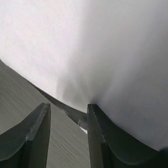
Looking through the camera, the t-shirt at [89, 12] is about 11.8cm away.
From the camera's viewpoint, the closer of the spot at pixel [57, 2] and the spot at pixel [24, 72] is the spot at pixel [57, 2].
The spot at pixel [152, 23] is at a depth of 9.7cm.
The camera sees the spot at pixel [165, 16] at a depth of 9.2cm.
